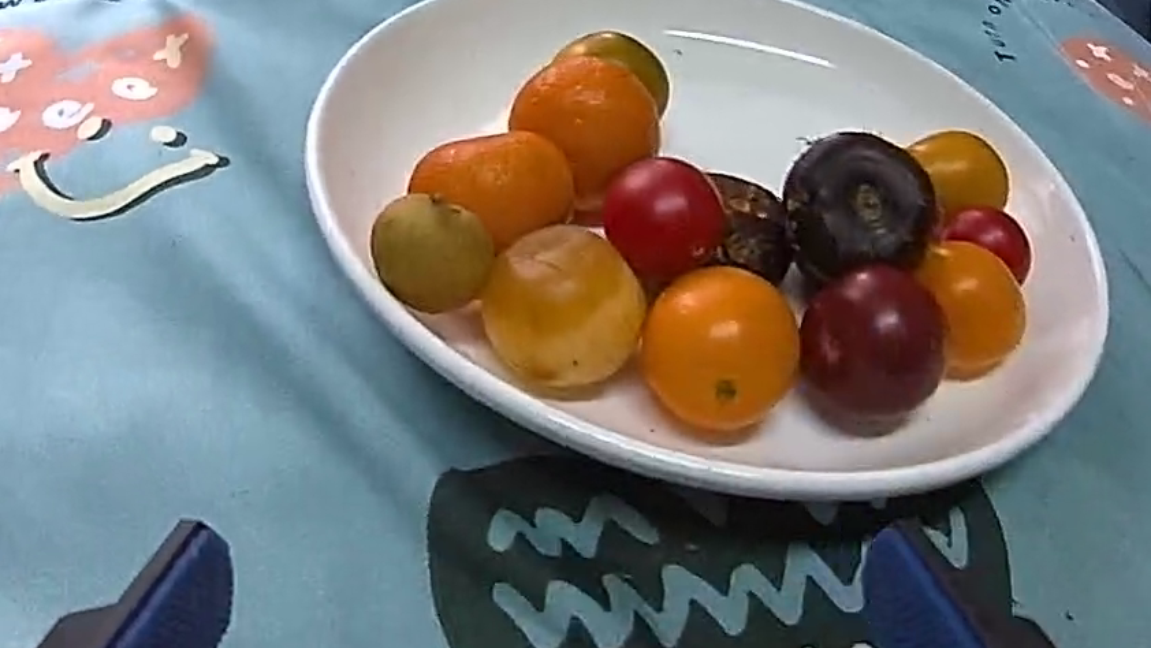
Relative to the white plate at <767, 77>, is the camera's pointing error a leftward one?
Yes.

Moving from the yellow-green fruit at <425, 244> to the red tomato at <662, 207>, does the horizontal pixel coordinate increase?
Yes.

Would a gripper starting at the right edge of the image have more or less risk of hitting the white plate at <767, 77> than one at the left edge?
More.

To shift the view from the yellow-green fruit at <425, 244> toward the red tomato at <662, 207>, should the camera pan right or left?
Right.

